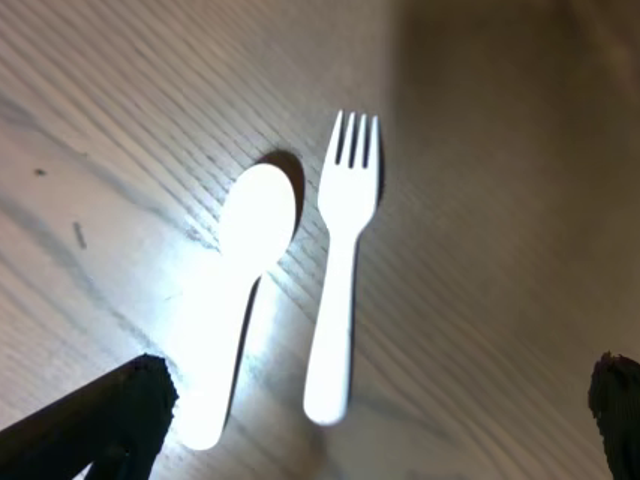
How much left-right adjustment before the fingers are lined up with the spoon at 257,224?
Options: 6 cm to the left | 6 cm to the right
6 cm to the left

Project the fingertip-to-white fork at 349,171 vector onto the approach axis: how long is it?
Options: 24 cm | 13 cm
13 cm

Test item: indicate whether the white fork at 349,171 is located left or right of the gripper.
Options: left | right
left

